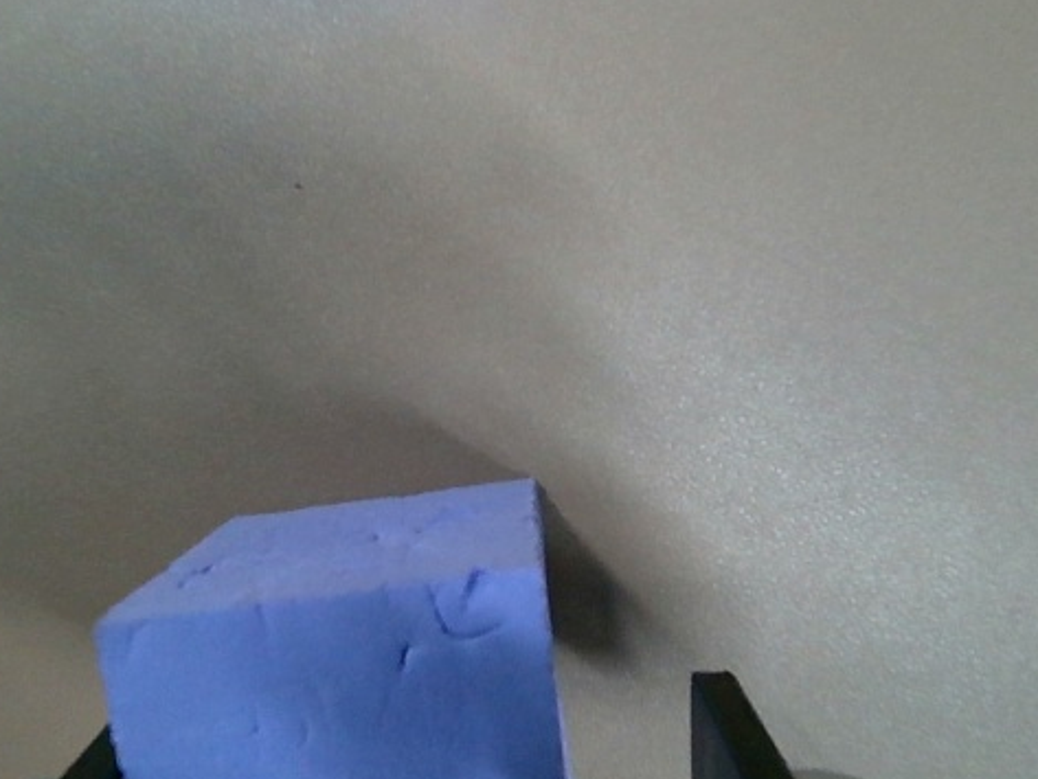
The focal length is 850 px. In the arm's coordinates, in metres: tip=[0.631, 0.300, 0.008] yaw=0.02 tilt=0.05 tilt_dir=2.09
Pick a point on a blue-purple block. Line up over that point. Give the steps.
Blue-purple block: at (334, 718)
Where the gripper would land: (442, 685)
Offset right in the image ~ -0.010 m
Offset up in the image ~ 0.018 m (measured parallel to the ground, though from here the point appears below the landing spot)
Image right, in the arm's axes = (cos(yaw), sin(yaw)) = (cos(0.02), sin(0.02)) = (1.000, 0.020)
Image up, in the arm's axes = (-sin(yaw), cos(yaw)) = (-0.020, 1.000)
Move = offset right * image right + offset up * image up = -0.010 * (1.000, 0.020) + 0.018 * (-0.020, 1.000) = (-0.010, 0.018) m
Goal = tip + move = (0.631, 0.300) + (-0.010, 0.018) = (0.621, 0.318) m
Length of the move = sqrt((-0.010)**2 + 0.018**2) = 0.021 m
Lined up before the move (within 0.02 m)? 0.021 >= 0.02, so no
